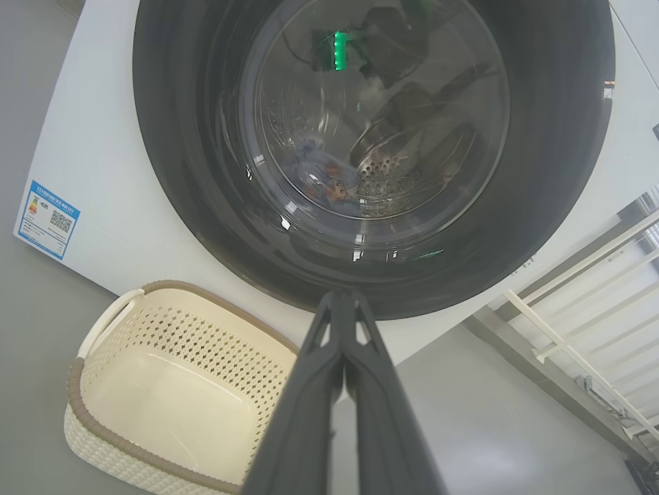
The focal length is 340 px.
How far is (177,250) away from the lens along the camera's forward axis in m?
0.48

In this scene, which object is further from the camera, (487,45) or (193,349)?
(193,349)

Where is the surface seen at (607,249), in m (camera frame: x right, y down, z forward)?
(1.298, 0.009, 1.434)

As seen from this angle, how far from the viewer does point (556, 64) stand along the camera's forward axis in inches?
11.77

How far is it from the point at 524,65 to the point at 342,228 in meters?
0.27

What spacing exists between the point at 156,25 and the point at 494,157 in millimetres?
365

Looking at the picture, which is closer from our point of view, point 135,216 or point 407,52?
point 407,52

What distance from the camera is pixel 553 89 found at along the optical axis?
1.021 feet

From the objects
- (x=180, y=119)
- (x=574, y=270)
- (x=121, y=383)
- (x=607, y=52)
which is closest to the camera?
(x=607, y=52)

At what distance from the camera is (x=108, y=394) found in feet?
1.52

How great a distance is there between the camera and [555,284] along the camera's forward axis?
156.4 cm

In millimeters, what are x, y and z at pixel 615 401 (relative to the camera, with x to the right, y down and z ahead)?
(1723, 928, 1782)

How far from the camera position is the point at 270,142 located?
40.5 cm

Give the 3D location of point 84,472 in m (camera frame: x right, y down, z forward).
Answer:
(-0.284, 0.261, 0.379)

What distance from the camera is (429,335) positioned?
0.52 m

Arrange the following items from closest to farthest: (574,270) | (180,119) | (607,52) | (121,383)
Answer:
(607,52) → (180,119) → (121,383) → (574,270)

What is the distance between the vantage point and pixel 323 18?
340 millimetres

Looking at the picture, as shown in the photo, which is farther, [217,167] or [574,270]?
[574,270]

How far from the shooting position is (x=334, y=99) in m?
0.38

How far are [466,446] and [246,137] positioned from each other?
99.3cm

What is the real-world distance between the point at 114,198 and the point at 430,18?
428 millimetres

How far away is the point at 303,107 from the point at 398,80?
4.27 inches

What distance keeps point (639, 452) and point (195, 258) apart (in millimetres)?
2752
